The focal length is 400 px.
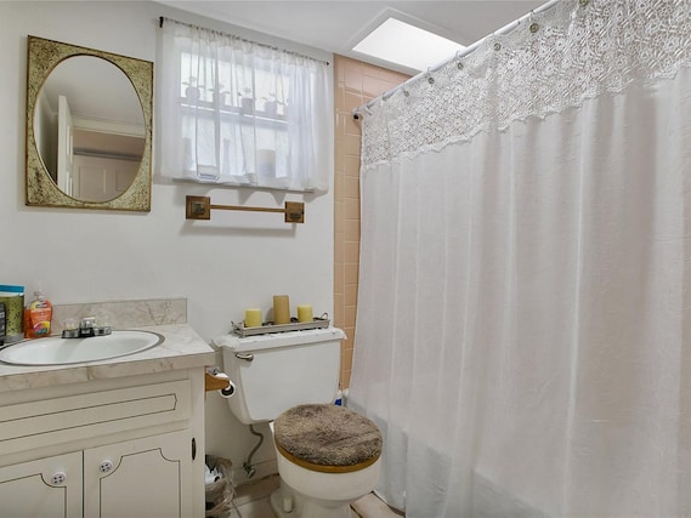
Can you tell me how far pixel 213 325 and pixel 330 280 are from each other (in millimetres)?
628

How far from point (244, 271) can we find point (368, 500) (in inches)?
46.2

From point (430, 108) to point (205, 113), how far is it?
37.7 inches

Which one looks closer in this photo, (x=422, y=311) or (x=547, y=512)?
(x=547, y=512)

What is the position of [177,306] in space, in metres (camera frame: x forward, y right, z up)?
(1.67, -0.71, -0.20)

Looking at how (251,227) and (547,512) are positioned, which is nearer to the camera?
(547,512)

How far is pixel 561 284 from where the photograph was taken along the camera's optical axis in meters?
1.16

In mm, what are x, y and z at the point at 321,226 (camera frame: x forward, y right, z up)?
(2035, -126, 169)

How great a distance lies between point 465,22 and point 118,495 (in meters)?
2.21

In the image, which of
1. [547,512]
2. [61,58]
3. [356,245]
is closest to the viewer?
[547,512]

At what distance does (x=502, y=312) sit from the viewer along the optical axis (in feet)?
4.36

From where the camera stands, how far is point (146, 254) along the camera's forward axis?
163cm

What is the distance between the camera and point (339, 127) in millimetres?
2082

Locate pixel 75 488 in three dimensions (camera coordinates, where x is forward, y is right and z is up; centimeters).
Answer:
(107, -73, -62)

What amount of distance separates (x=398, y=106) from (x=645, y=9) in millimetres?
981

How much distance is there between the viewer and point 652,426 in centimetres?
95

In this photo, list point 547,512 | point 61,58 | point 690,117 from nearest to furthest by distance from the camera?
point 690,117
point 547,512
point 61,58

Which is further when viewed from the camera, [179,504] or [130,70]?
[130,70]

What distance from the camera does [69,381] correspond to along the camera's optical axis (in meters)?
1.02

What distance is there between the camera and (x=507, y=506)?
4.16ft

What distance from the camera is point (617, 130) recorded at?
102cm

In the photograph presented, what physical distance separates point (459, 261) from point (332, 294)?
791 millimetres

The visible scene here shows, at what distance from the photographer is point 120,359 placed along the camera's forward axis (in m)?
1.09
